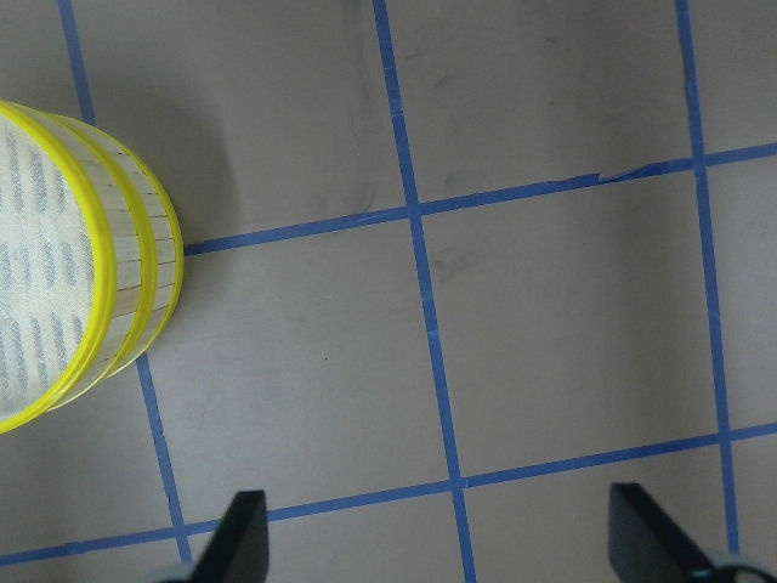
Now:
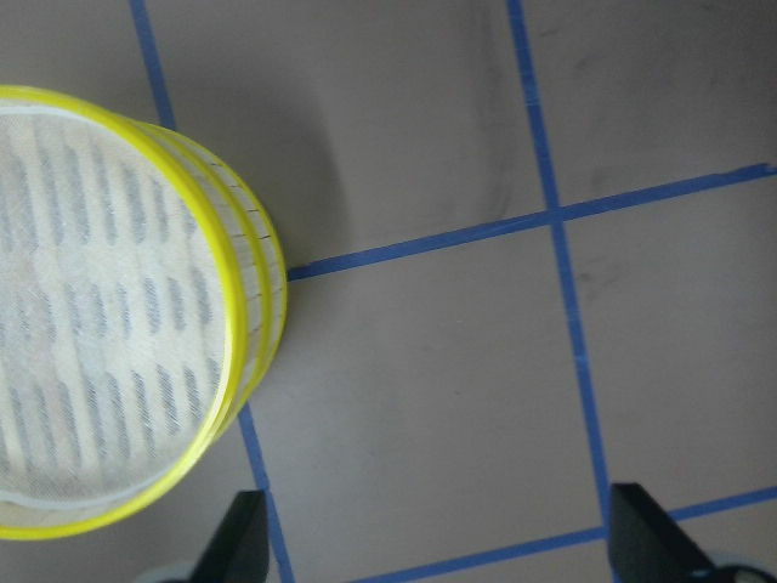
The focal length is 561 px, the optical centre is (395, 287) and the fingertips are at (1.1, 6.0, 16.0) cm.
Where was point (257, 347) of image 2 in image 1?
[134, 304]
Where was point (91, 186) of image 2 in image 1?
[4, 165]
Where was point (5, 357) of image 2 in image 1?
out of view
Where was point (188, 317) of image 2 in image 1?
[77, 274]
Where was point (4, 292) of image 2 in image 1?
out of view
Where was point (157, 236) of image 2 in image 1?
[55, 208]
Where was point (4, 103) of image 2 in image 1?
out of view
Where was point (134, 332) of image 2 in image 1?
[33, 284]
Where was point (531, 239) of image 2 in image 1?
[392, 230]
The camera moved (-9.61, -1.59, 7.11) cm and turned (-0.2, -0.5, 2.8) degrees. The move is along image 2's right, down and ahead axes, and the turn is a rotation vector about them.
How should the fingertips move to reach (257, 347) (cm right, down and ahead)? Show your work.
Same point in image 1: (134, 304)
Lens distortion: small
Corrected for the turn = (134, 304) rotated by (0.2, 0.5, -2.8) degrees = (141, 315)
Parallax in x = 141 - 257 = -116 px
Pixels from centre = 141 - 395 = -254 px
Depth = (focal length * move right - pixels from centre * move ahead) / parallax = (561 * (-9.61) - (-254) * 7.11) / (-116) = (-5391.21 - (-1805.94)) / (-116) = -3585.27 / (-116) = 30.9 cm
Right of the camera = (x - centre x) * depth / focal length = (257 - 395) * 30.9 / 561 = -7.6 cm
Down from the camera = (y - centre y) * depth / focal length = (347 - 287) * 30.9 / 561 = 3.3 cm
Offset = (right, down, depth) - fingertips = (-7.6, 3.3, 30.9) - (1.1, 6.0, 16.0) = (-8.7, -2.7, 14.9) cm
Between the fingers? no
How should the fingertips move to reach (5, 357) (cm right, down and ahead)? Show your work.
Same point in image 1: out of view, so can't triangulate
Depth by eye ≈ 30.6 cm
Right of the camera = (x - centre x) * depth / focal length = (5 - 395) * 30.6 / 561 = -21.3 cm
Down from the camera = (y - centre y) * depth / focal length = (357 - 287) * 30.6 / 561 = 3.8 cm
Offset = (right, down, depth) - fingertips = (-21.3, 3.8, 30.6) - (1.1, 6.0, 16.0) = (-22.4, -2.2, 14.6) cm
Between the fingers? no
